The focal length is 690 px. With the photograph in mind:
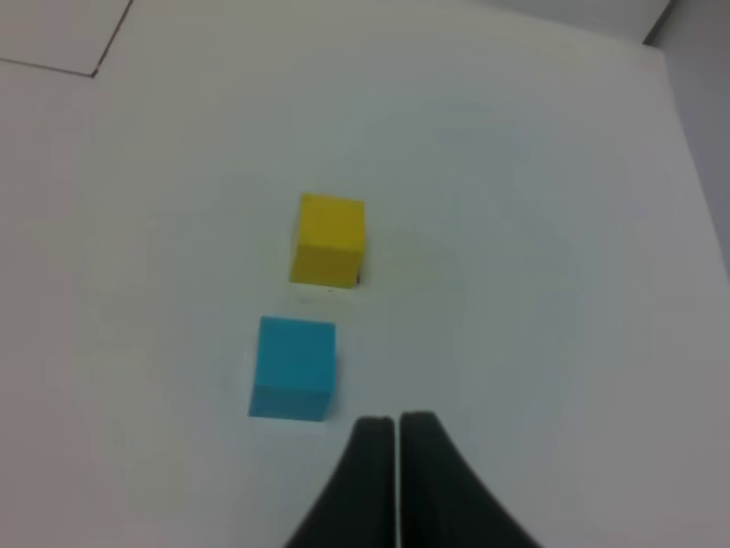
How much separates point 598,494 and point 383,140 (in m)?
0.289

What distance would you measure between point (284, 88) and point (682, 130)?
1.172 feet

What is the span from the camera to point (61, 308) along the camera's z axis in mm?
386

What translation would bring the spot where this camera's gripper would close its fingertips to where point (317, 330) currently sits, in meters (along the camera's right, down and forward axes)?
(-0.029, 0.000, 0.249)

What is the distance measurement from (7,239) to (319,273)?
0.181 metres

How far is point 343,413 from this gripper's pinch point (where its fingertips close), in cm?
27.1

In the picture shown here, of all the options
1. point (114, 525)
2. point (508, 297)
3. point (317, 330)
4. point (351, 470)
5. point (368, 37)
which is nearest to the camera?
point (351, 470)

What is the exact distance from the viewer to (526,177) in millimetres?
542

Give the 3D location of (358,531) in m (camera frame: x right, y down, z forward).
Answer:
(-0.001, 0.030, 0.081)

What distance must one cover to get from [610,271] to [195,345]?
0.969 ft

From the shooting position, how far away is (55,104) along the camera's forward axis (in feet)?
1.559

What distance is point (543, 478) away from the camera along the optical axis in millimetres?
391

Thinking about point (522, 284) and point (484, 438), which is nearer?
point (484, 438)

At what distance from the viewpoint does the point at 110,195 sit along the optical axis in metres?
0.440

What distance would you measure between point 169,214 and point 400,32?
11.58 inches

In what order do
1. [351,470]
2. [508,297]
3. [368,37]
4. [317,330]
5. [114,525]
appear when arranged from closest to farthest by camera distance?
[351,470] < [114,525] < [317,330] < [508,297] < [368,37]

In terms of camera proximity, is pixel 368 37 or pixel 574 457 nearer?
pixel 574 457

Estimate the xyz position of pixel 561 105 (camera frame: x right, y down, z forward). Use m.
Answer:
(0.169, -0.147, 0.609)

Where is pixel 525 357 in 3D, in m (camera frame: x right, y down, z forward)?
(0.099, 0.052, 0.438)

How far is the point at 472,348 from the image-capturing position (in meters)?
0.433

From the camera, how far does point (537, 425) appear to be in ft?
1.349

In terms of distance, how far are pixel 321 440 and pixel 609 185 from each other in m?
0.327

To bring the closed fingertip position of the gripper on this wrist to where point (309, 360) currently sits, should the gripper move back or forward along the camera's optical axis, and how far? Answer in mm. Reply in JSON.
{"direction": "forward", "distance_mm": 238}

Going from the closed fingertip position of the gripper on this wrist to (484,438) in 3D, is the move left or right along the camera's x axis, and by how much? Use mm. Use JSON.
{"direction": "right", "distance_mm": 64}

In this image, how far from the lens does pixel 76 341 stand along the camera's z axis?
1.237 feet

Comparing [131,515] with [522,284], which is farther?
[522,284]

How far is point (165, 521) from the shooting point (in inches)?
13.10
